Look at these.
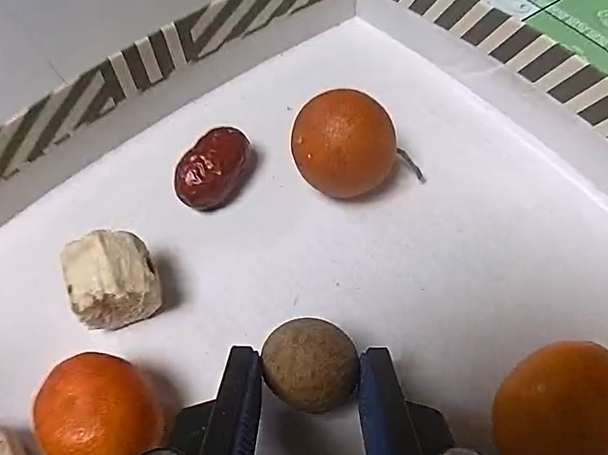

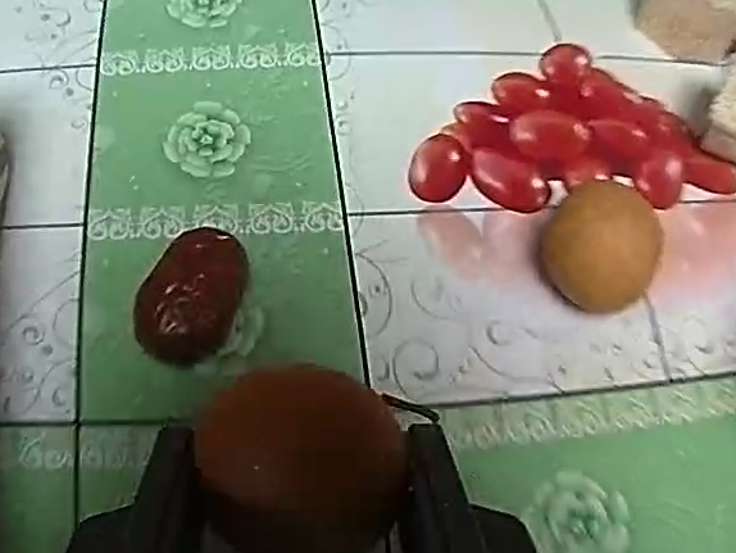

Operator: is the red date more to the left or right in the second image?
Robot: left
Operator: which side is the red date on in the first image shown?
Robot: left
